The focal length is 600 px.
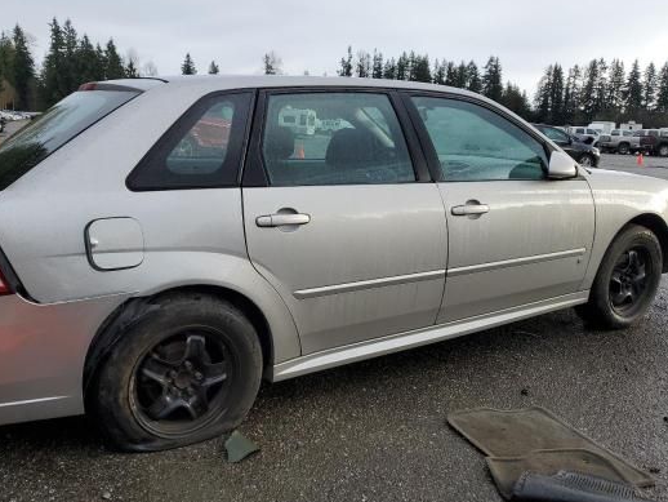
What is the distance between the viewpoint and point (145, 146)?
247 centimetres

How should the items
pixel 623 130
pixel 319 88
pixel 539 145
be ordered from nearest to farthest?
pixel 319 88
pixel 539 145
pixel 623 130

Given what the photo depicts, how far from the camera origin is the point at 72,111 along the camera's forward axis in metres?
2.74

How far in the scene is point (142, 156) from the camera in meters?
2.44

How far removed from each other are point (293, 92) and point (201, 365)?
1378 millimetres

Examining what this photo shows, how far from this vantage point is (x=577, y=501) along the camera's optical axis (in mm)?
2284

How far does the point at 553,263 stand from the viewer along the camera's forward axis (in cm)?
370

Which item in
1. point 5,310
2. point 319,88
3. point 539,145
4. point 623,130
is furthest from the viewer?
point 623,130

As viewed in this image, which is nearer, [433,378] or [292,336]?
[292,336]

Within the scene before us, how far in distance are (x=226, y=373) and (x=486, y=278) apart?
5.16 ft

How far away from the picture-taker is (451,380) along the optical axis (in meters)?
3.43

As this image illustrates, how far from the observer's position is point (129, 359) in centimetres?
235

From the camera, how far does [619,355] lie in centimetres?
389

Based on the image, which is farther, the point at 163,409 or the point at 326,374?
the point at 326,374

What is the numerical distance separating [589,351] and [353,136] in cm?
218

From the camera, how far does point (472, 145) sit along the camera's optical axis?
352cm

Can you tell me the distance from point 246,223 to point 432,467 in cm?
131

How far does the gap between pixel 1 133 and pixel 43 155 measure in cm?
3346

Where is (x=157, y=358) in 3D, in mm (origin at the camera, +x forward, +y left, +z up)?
(2483, 747, -454)

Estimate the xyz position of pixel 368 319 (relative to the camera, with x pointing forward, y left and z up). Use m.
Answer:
(3.00, -0.17, -0.34)

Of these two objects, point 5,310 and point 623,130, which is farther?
point 623,130

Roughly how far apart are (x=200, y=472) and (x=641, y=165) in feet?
87.1

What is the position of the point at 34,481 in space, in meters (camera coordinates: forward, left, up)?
(2.31, 1.21, -0.93)
